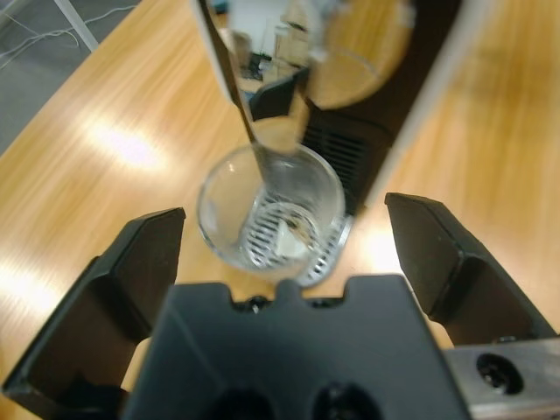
(1) Tell me the distance from the camera to the point at column 349, row 121. Give it in cm. No need to be exact. Digits only.
Solution: 12
(2) Is the point at column 463, row 182 in excess of 52 centimeters from the lens?
Solution: No.
(3) Hey, which is nearer the camera, the point at column 276, row 122 or the point at column 411, row 388?
Solution: point at column 411, row 388
